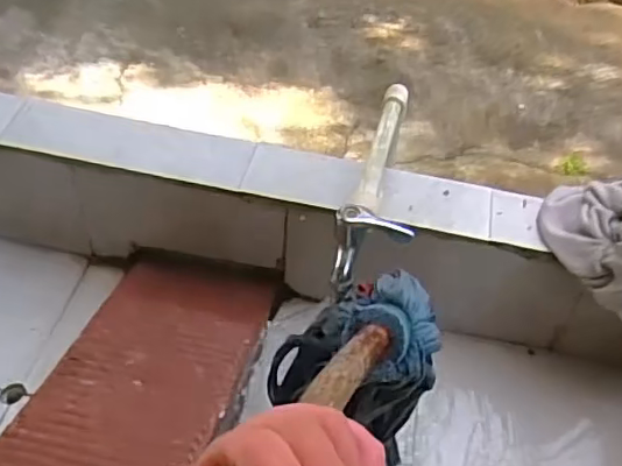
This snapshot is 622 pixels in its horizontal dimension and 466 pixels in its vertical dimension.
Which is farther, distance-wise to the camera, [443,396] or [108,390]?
[443,396]

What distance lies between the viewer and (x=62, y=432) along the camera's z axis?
65.3 cm

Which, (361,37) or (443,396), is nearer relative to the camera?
(443,396)

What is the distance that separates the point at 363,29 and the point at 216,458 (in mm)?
2533

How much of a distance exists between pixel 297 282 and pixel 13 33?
6.300 ft

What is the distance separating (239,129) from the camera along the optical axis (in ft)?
7.273

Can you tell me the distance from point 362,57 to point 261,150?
1.825m

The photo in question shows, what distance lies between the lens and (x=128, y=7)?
2711 mm

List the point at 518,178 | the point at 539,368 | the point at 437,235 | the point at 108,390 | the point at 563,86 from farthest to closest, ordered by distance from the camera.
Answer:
the point at 563,86 → the point at 518,178 → the point at 539,368 → the point at 437,235 → the point at 108,390

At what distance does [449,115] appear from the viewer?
2.445 metres

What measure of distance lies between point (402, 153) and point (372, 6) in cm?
79.7

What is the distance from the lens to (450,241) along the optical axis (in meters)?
0.796

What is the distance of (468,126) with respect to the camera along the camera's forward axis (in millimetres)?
2417

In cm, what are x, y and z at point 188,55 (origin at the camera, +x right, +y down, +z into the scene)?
(-44.1, -63.9, 250.3)

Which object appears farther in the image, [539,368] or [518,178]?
[518,178]

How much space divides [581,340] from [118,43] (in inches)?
81.53

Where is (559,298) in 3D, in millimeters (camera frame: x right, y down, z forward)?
(298, 79, 802)

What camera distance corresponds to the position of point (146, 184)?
85.8cm

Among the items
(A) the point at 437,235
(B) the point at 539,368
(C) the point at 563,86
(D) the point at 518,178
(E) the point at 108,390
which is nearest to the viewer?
(E) the point at 108,390

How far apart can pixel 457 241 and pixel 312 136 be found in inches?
58.43

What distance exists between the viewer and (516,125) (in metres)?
2.324

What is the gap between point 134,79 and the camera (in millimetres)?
2368

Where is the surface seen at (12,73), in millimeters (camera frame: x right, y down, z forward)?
(-981, -522, 2311)
